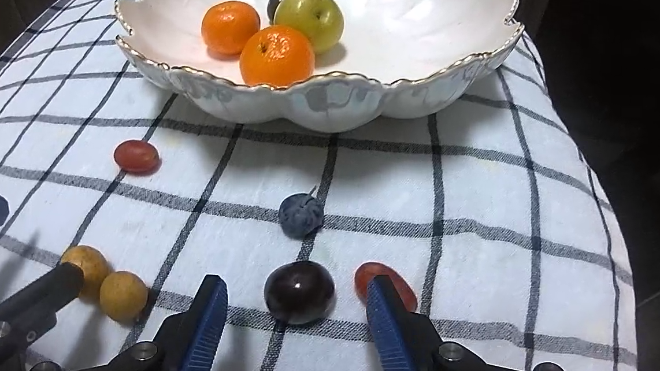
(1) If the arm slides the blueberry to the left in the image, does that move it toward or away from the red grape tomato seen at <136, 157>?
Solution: toward
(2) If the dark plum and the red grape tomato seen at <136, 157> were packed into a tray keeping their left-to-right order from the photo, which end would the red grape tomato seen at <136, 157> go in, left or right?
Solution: left
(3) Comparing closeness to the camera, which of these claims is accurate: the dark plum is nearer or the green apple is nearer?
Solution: the dark plum is nearer
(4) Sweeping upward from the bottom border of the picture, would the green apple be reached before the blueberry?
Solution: no
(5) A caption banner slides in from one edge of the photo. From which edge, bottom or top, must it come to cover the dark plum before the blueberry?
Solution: bottom
